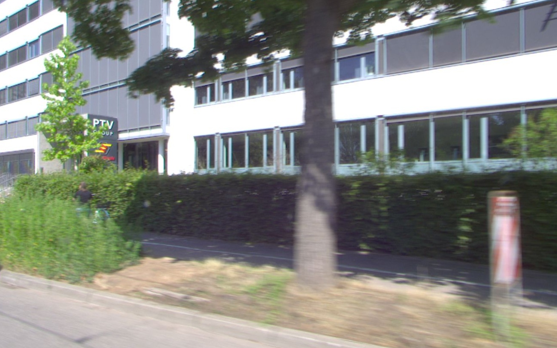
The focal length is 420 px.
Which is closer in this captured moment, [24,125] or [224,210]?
[224,210]

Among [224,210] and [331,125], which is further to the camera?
[224,210]

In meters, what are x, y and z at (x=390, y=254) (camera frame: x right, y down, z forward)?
(2.22, 1.55, 8.32)

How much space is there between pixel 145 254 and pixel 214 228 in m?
3.30

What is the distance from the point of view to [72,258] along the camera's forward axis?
709 cm

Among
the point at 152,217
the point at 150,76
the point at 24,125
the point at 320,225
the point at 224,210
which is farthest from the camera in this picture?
the point at 24,125

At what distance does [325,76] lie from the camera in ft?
17.1

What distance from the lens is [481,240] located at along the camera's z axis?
7.21 meters

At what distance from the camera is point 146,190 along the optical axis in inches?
500

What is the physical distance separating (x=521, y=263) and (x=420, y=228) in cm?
166

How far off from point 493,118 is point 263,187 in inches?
475

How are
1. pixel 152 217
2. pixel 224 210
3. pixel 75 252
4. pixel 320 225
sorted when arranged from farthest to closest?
pixel 152 217
pixel 224 210
pixel 75 252
pixel 320 225

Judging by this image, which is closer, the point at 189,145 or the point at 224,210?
the point at 224,210

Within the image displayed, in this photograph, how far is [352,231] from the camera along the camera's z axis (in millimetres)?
8728

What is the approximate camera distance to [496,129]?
62.0 feet

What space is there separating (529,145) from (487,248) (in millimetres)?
6415

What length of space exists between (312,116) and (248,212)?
18.3ft

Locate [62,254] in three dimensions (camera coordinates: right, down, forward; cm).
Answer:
(-365, 132, 705)

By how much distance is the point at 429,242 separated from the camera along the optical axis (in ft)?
25.8

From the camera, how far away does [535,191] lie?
22.1 feet

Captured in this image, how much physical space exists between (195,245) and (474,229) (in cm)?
607

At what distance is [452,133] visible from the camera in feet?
65.7

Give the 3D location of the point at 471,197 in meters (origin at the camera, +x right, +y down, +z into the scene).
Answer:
(3.37, 0.38, 7.32)
